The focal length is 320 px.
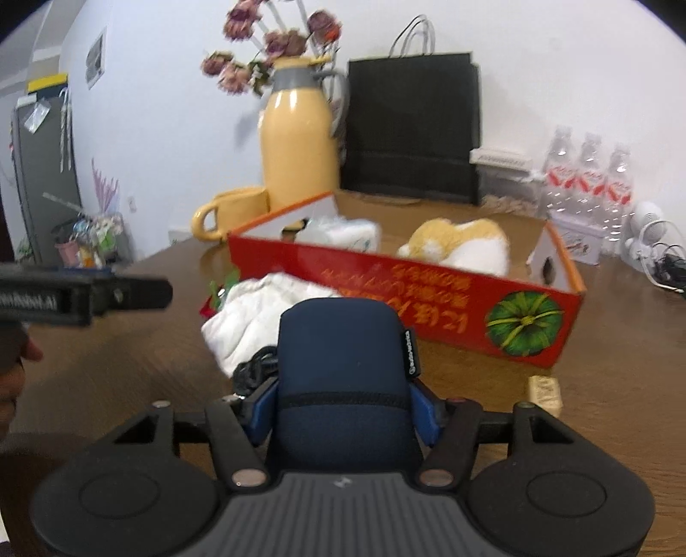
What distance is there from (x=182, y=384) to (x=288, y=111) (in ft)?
1.488

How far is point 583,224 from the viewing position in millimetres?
400

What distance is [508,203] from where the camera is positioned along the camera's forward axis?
0.460 m

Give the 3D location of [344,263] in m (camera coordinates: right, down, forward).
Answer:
(0.001, -0.038, 0.260)

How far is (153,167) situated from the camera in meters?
1.131

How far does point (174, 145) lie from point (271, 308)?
1163 mm

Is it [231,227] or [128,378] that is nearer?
[128,378]

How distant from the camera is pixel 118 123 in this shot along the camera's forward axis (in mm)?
1153

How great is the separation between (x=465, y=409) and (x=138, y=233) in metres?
1.849

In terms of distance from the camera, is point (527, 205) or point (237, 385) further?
point (527, 205)

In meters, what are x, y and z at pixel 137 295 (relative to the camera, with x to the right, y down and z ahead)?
(-0.109, -0.007, 0.144)

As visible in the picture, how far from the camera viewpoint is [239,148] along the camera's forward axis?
858mm

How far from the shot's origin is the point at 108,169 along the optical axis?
1.382 meters

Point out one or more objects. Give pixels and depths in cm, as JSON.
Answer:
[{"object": "red cardboard box", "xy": [428, 295], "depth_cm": 24.0}, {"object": "small tan block", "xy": [545, 390], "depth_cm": 18.7}, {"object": "dark blue pouch", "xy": [343, 368], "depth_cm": 10.7}]

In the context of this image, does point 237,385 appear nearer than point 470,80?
Yes

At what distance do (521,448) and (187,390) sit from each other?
22.5 cm

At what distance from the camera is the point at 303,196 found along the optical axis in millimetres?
518

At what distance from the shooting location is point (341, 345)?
0.363ft
